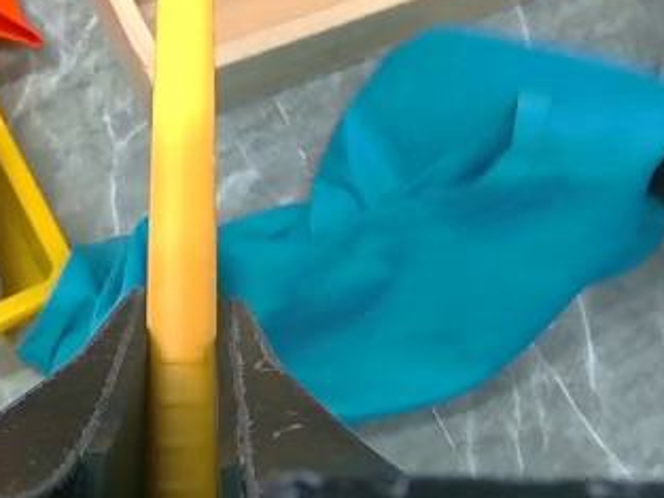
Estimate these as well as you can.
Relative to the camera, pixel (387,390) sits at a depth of 45.8 centimeters.
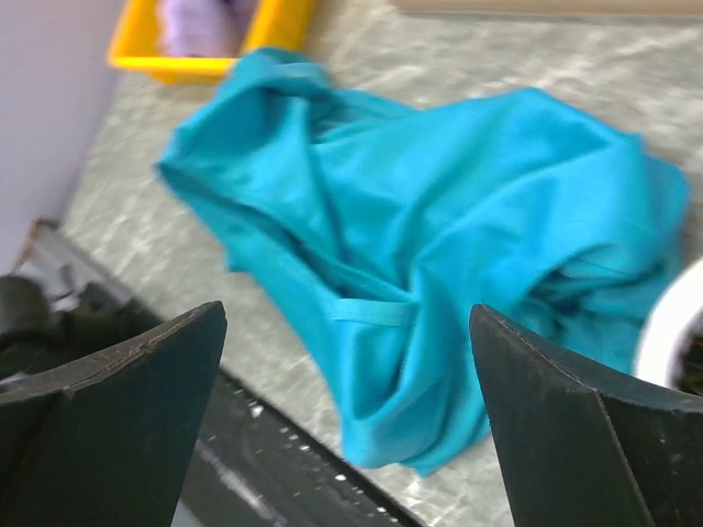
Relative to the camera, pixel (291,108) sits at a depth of 33.6 centimeters.
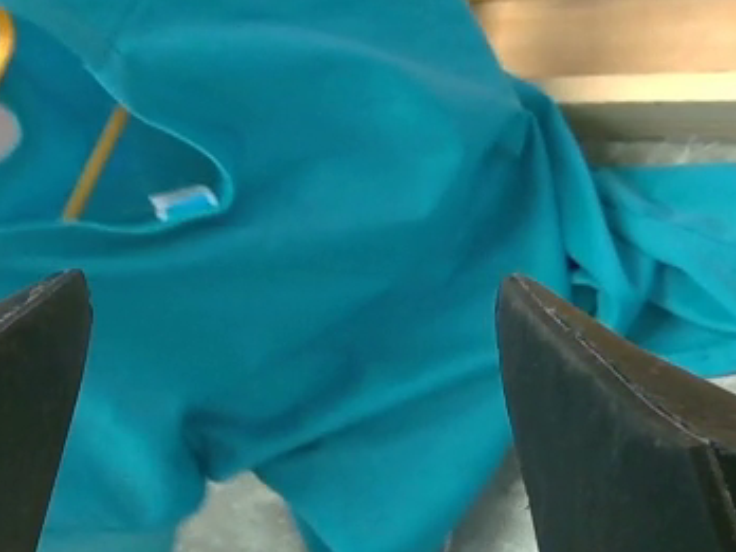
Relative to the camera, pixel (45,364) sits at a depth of 12.5 centimeters.
